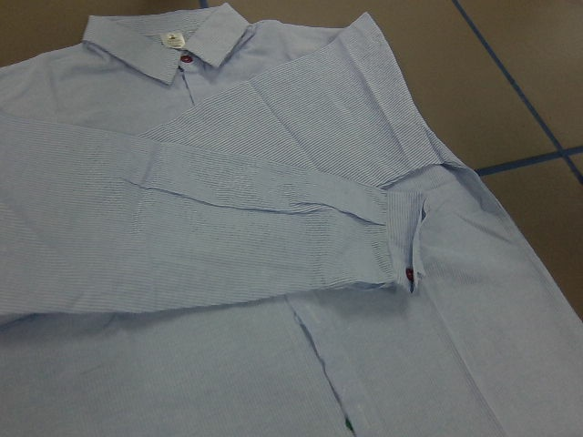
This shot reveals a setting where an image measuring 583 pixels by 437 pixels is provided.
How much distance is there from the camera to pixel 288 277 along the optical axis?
0.389m

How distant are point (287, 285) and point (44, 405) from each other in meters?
0.207

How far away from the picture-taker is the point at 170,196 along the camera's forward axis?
40.4 cm

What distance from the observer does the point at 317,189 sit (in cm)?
43.1

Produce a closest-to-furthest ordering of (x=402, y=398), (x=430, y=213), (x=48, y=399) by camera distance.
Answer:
(x=48, y=399) → (x=402, y=398) → (x=430, y=213)

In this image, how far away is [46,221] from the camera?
36.9 cm

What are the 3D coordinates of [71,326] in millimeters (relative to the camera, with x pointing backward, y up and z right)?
(-336, -84, -175)

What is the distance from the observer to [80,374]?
0.322m

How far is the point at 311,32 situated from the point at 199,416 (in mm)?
474

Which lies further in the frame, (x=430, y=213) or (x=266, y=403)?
(x=430, y=213)

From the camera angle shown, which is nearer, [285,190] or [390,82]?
[285,190]

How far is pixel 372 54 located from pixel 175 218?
0.327 meters

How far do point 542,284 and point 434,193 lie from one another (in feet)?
0.486

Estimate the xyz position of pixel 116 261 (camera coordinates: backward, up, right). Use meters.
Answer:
(-0.363, -0.035, -0.150)

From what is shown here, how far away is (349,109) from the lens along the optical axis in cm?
50.5

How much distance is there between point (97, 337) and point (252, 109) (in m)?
0.281

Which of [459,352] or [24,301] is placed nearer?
[24,301]

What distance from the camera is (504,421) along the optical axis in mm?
376

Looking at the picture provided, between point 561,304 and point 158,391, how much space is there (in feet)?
1.335

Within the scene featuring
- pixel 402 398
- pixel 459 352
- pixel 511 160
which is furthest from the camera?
pixel 511 160

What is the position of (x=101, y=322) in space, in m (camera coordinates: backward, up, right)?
(-0.342, -0.082, -0.154)

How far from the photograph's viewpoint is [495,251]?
0.459 m

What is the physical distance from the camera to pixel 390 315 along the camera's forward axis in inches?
15.69
